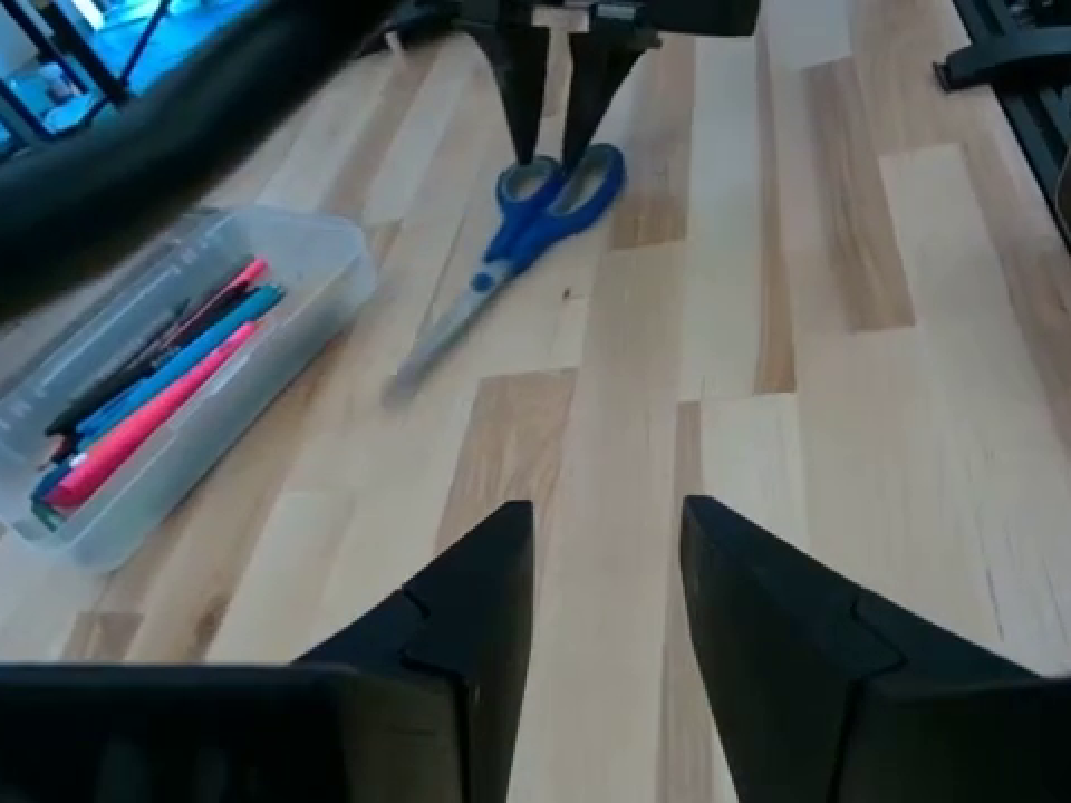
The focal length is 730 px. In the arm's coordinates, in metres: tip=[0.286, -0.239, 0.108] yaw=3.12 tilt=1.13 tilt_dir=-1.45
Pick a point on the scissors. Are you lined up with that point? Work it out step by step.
Scissors: pixel (574, 184)
Spot straight below the gripper: (712, 774)
Gap right in the image ≈ -0.025 m
Gap up in the image ≈ 0.298 m
Image right, in the arm's axes = (cos(yaw), sin(yaw)) = (cos(3.12), sin(3.12)) = (-1.000, 0.022)
Image up, in the arm's axes = (-sin(yaw), cos(yaw)) = (-0.022, -1.000)
Move = gap right * image right + gap up * image up = -0.025 * (-1.000, 0.022) + 0.298 * (-0.022, -1.000) = (0.018, -0.299) m
Goal = tip + move = (0.286, -0.239) + (0.018, -0.299) = (0.304, -0.538) m
Length of the move = sqrt(0.018^2 + (-0.299)^2) = 0.300 m
Lined up (within 0.02 m)? 0.300 >= 0.02, so no
